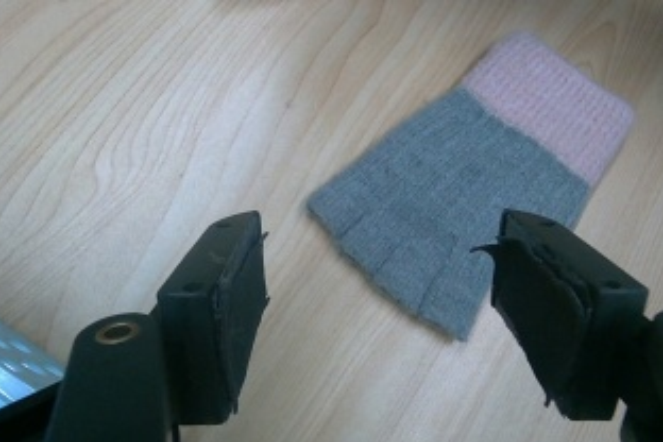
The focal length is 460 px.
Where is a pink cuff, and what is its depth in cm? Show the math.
Position in the image: (528, 86)
Edges: (486, 55), (617, 150)
Apparent size = √((617 − 486)² + (150 − 55)²) = 162 px
True size ≈ 8.8 cm
Distance = focal length × true size ÷ apparent size = 460 × 8.8 ÷ 162 = 25.0 cm
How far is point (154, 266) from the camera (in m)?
0.196
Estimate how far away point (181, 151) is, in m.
0.212
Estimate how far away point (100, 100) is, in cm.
21.3
